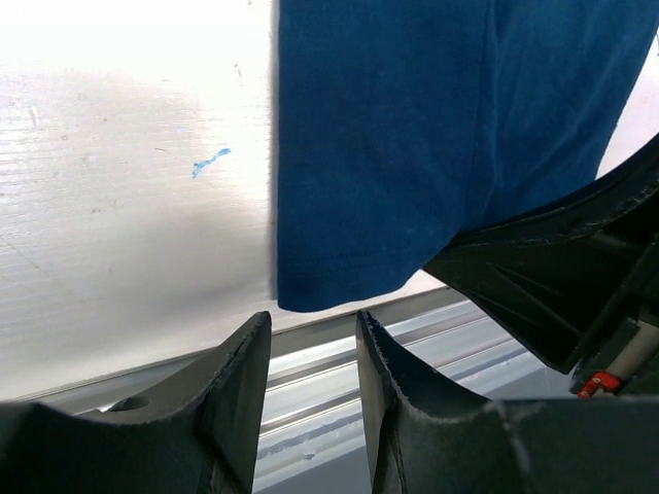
The axial distance from the jaws to the navy cloth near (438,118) is 79 mm.
Compared with the fingertips, the navy cloth sits off to the side by 54 mm right.
